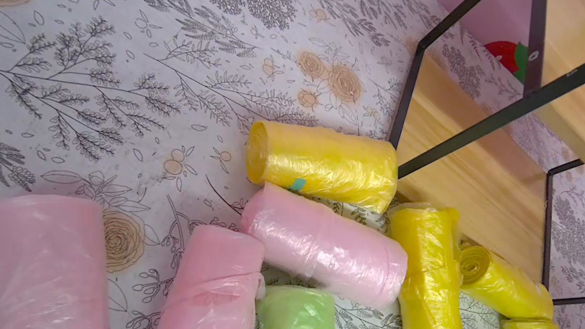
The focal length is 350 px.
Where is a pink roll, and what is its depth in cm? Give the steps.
Pixel: (325, 248)
Opposite edges: (244, 210), (402, 282)
Apparent size = √((402 − 244)² + (282 − 210)²) = 174 px
Real size ≈ 14.0 cm
Depth = focal length × real size / apparent size = 350 × 14.0 / 174 = 28.2 cm
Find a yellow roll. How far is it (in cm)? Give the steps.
Pixel: (322, 162)
Opposite edges: (246, 147), (397, 179)
Apparent size = √((397 − 246)² + (179 − 147)²) = 154 px
Real size ≈ 13.4 cm
Depth = focal length × real size / apparent size = 350 × 13.4 / 154 = 30.5 cm
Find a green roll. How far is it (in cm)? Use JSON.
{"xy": [294, 309], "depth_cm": 24.5}
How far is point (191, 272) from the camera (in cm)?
22.0
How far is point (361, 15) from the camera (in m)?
0.415
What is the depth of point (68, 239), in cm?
18.6
